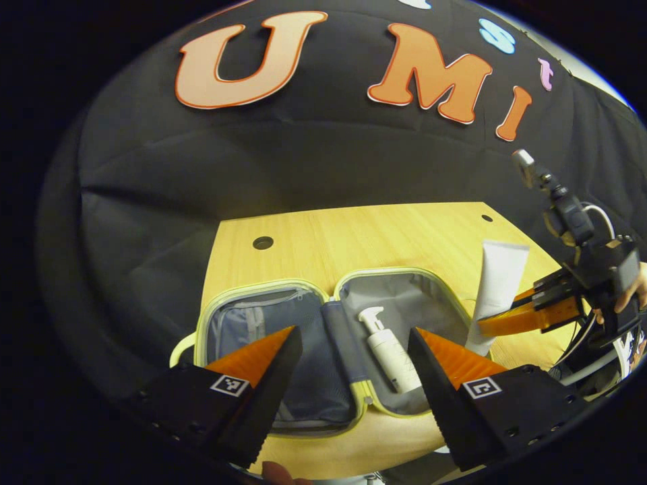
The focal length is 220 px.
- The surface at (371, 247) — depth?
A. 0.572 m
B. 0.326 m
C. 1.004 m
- A
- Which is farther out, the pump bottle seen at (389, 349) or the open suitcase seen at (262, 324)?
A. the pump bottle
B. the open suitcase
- B
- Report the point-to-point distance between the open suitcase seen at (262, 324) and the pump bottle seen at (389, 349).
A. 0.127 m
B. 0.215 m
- B
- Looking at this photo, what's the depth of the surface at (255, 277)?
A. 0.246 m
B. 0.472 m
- B
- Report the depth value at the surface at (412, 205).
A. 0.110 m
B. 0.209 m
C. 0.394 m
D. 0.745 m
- D
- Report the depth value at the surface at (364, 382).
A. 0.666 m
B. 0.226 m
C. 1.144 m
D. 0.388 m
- B
